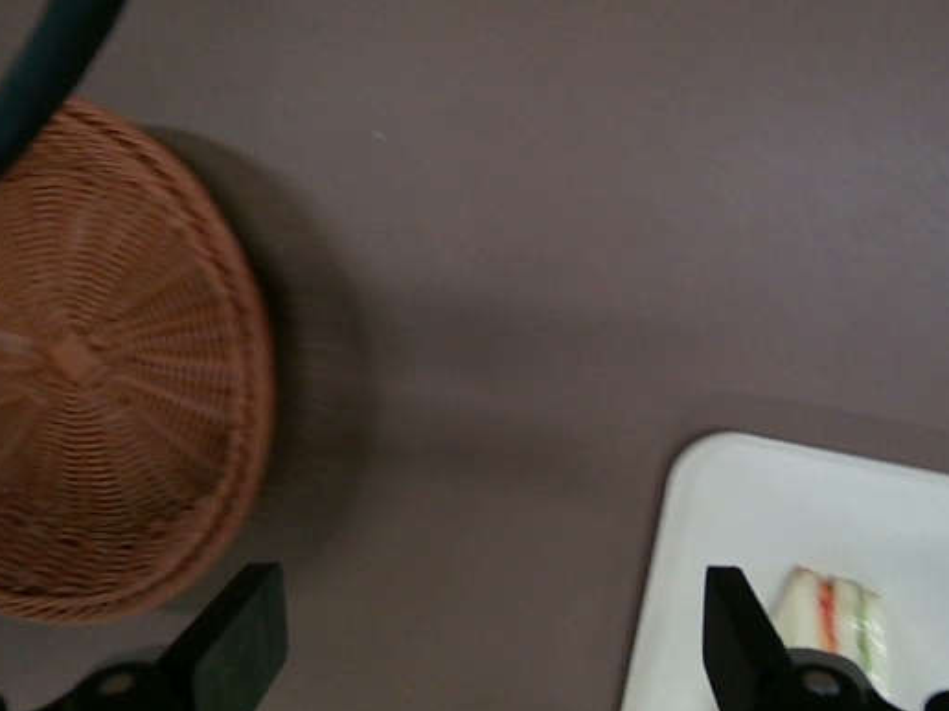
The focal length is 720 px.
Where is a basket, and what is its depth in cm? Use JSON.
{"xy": [116, 364], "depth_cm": 41.1}
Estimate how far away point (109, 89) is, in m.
0.407
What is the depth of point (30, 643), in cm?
47.0
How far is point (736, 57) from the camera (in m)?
0.352
